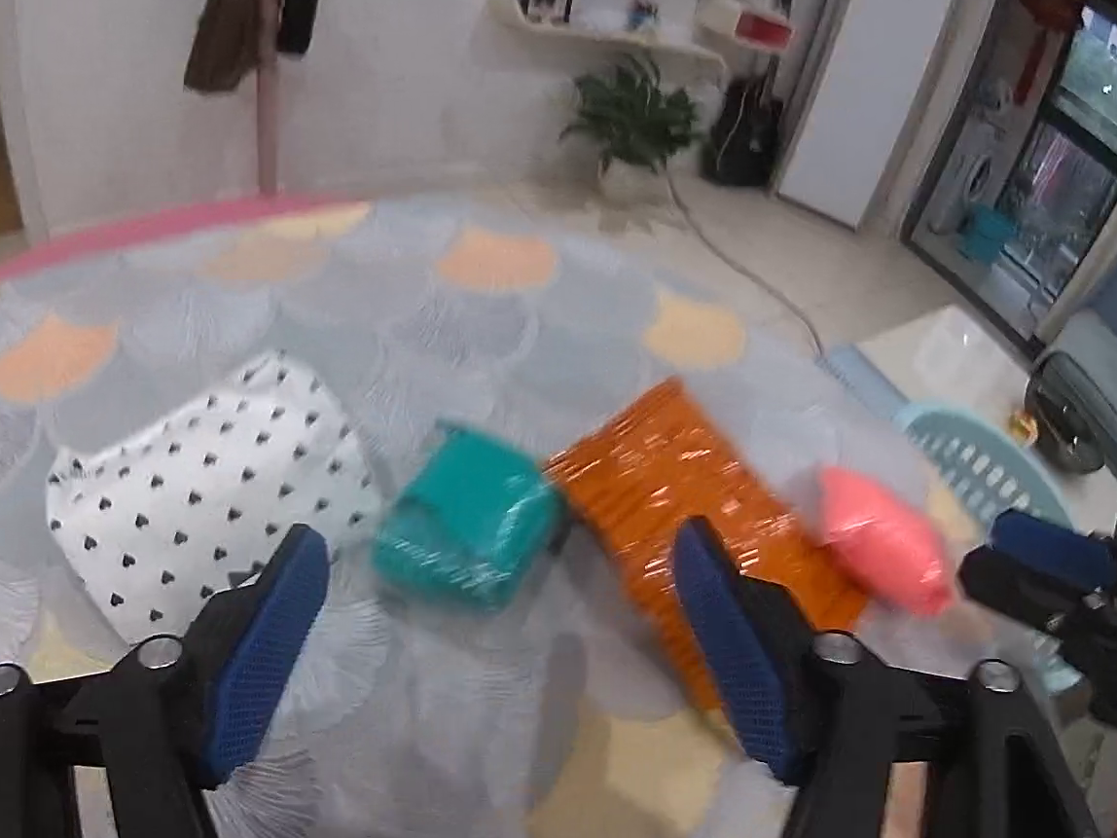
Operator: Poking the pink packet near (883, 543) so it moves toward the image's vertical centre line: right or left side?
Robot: right
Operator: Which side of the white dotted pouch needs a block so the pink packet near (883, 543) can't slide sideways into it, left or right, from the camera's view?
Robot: right
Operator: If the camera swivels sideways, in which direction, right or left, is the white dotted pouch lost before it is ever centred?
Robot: right
